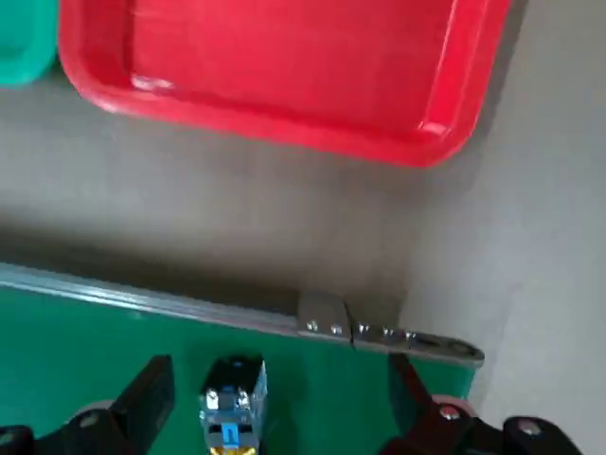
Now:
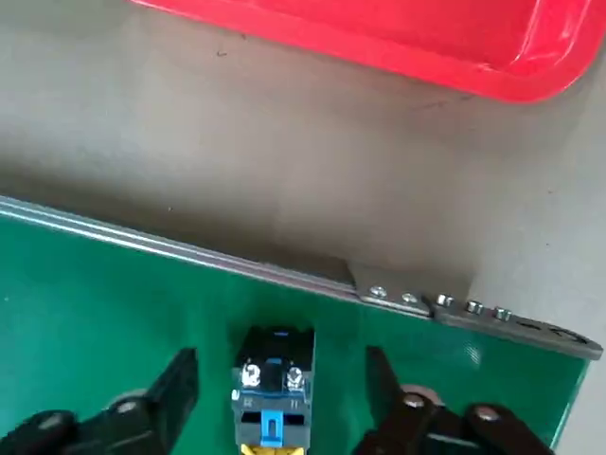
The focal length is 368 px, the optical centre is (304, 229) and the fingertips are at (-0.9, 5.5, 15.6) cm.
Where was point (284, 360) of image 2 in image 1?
[235, 387]
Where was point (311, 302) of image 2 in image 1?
[260, 338]
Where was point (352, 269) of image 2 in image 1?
[299, 303]
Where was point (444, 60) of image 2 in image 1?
[360, 138]
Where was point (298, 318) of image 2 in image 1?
[252, 350]
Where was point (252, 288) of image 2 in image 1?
[214, 330]
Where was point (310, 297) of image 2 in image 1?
[259, 334]
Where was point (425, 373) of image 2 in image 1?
[351, 387]
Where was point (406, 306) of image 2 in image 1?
[332, 336]
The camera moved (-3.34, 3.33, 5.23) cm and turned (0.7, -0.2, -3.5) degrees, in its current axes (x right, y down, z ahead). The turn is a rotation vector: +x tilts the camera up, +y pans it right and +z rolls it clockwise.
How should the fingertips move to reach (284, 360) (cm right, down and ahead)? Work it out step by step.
Match in image 1: (235, 387)
Lens distortion: small
With the camera's turn undone = (235, 387) rotated by (-0.7, 0.2, 3.5) degrees = (226, 388)
Shift in x = 226 − 284 = -58 px
Pixels from centre = 226 − 304 = -78 px
Depth = (focal length × move right − pixels from centre × move ahead) / shift = (368 × (-3.34) − (-78) × 5.23) / (-58) = (-1229.12 − (-407.94)) / (-58) = -821.18 / (-58) = 14.2 cm
Right of the camera = (x − centre x) × depth / focal length = (284 − 304) × 14.2 / 368 = -0.8 cm
Down from the camera = (y − centre y) × depth / focal length = (360 − 229) × 14.2 / 368 = 5.1 cm
From the fingertips = (right, down, depth) − fingertips = (-0.8, 5.1, 14.2) − (-0.9, 5.5, 15.6) = (0.1, -0.4, -1.4) cm
If I closed now, would that point be between the fingertips? yes
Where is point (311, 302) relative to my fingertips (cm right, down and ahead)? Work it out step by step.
Match in image 1: (260, 338)
Lens distortion: small
With the camera's turn undone = (260, 338) rotated by (-0.7, 0.2, 3.5) degrees = (254, 340)
Shift in x = 254 − 311 = -57 px
Pixels from centre = 254 − 304 = -50 px
Depth = (focal length × move right − pixels from centre × move ahead) / shift = (368 × (-3.34) − (-50) × 5.23) / (-57) = (-1229.12 − (-261.5)) / (-57) = -967.62 / (-57) = 17.0 cm
Right of the camera = (x − centre x) × depth / focal length = (311 − 304) × 17.0 / 368 = 0.3 cm
Down from the camera = (y − centre y) × depth / focal length = (302 − 229) × 17.0 / 368 = 3.4 cm
From the fingertips = (right, down, depth) − fingertips = (0.3, 3.4, 17.0) − (-0.9, 5.5, 15.6) = (1.2, -2.1, 1.4) cm
If I closed now, would that point be between the fingertips? no
